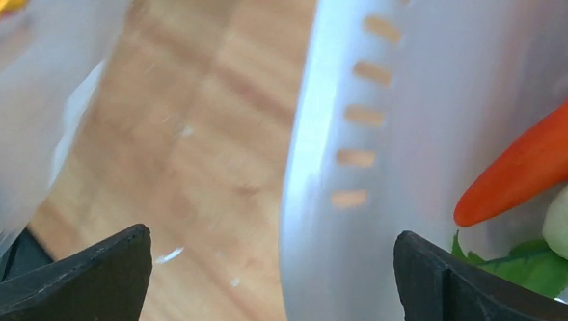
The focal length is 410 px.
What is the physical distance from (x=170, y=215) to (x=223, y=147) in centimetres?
8.1

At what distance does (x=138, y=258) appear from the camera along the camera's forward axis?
0.443 ft

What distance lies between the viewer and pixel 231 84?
0.316 meters

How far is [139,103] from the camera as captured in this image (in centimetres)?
36.8

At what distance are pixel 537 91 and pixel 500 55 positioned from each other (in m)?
0.028

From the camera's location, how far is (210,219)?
0.326m

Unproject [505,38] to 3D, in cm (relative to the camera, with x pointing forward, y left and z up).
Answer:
(18.9, -10.0, 5.5)

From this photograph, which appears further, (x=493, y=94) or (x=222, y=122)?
(x=222, y=122)

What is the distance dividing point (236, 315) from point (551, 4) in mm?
277

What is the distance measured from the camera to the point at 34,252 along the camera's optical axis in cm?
45.5

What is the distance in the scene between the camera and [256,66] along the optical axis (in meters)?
0.304

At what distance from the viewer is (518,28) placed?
190 millimetres

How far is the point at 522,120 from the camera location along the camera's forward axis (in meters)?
0.197

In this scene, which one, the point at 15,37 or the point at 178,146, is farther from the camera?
the point at 15,37

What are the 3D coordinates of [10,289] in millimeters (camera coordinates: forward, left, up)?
(87, 59, -28)

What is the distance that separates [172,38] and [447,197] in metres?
0.259

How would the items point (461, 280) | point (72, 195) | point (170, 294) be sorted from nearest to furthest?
point (461, 280), point (170, 294), point (72, 195)
